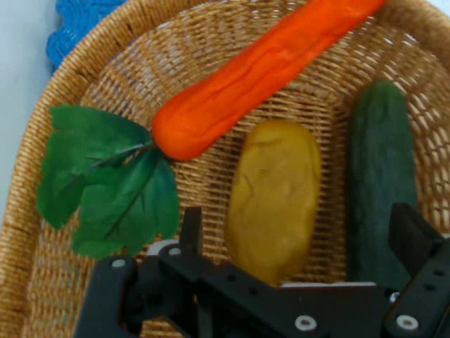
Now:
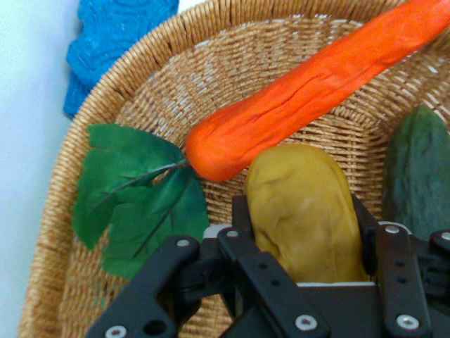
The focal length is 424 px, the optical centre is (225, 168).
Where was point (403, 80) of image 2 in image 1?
[362, 54]
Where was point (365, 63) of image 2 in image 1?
[315, 35]
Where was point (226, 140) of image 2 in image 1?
[187, 118]
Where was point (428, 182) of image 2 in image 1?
[384, 151]
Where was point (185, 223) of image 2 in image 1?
[155, 203]
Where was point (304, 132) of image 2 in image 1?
[270, 110]
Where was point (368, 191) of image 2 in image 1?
[333, 165]
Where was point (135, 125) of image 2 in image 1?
[102, 108]
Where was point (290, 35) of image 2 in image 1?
[249, 14]
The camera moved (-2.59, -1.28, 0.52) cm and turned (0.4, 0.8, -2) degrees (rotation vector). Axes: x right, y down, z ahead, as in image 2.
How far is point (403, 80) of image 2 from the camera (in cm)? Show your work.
Match in image 1: (362, 54)
Lens distortion: small
Without the rotation = (362, 54) rotated by (-0.4, -0.8, 2) degrees = (359, 62)
Shift in x = 359 - 403 = -44 px
Pixels from centre = 359 - 225 = 134 px
Depth = (focal length * move right - pixels from centre * move ahead) / shift = (424 * (-2.59) - 134 * 0.52) / (-44) = (-1098.16 - 69.68) / (-44) = -1167.84 / (-44) = 26.5 cm
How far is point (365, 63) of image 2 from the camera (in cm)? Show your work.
Match in image 1: (315, 35)
Lens distortion: small
Without the rotation = (315, 35) rotated by (-0.4, -0.8, 2) degrees = (313, 42)
Shift in x = 313 - 365 = -52 px
Pixels from centre = 313 - 225 = 88 px
Depth = (focal length * move right - pixels from centre * move ahead) / shift = (424 * (-2.59) - 88 * 0.52) / (-52) = (-1098.16 - 45.76) / (-52) = -1143.92 / (-52) = 22.0 cm
